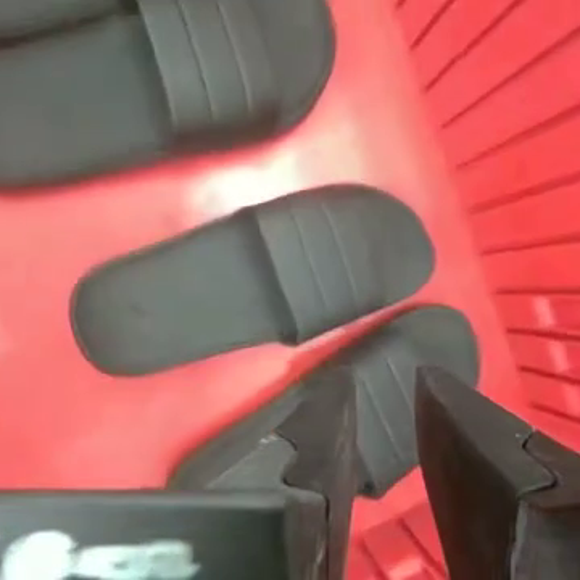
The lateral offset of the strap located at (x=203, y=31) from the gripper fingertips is 3.5 inches to the left.
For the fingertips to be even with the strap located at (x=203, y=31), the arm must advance 9.6 inches.
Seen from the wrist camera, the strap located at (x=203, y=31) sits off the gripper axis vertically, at 3.6 inches up.
